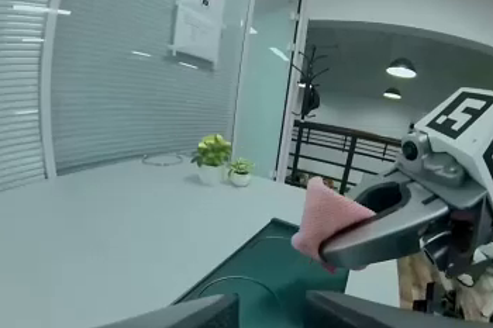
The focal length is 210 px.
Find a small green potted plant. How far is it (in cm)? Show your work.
Position in the image: (214, 151)
Endpoints: (201, 181), (220, 135)
Size in the image = √((220 - 201)² + (181 - 135)²) = 50 px
Physical size ≈ 15.1 cm
Distance from the camera = focal length × physical size / size in the image = 210 × 15.1 / 50 = 63.4 cm
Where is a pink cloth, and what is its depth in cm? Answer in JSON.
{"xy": [330, 211], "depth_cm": 15.7}
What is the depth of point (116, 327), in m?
0.063
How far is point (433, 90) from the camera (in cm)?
266.5
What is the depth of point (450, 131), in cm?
13.4
